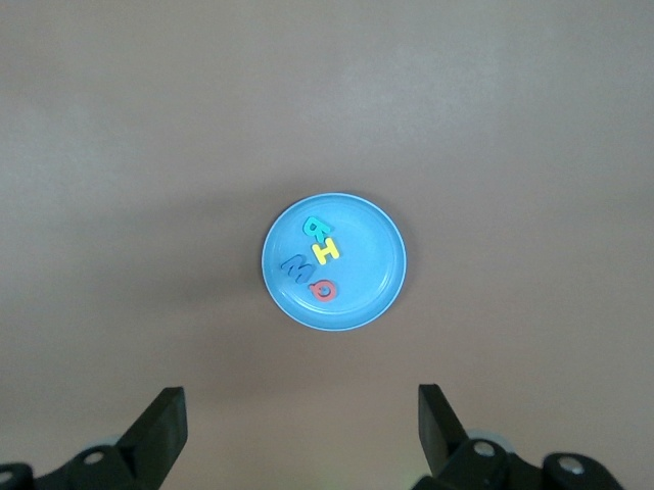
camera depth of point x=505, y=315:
58.1 cm
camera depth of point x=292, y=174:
53.5 cm
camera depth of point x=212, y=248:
56.4 cm
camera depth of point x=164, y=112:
51.8 cm
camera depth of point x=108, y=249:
56.7 cm
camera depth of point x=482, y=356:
59.9 cm
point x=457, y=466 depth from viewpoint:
9.8 cm
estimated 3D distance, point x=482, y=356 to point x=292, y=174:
39.3 cm
